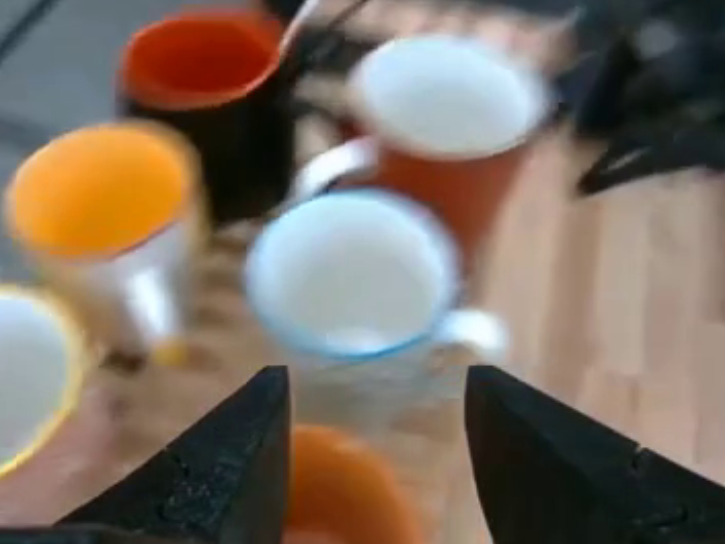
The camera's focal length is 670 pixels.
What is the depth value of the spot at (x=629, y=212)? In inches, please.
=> 19.5in
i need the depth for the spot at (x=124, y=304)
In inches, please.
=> 12.7in
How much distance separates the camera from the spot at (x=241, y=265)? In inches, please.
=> 16.2in
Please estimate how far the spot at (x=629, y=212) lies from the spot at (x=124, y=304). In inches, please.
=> 14.2in
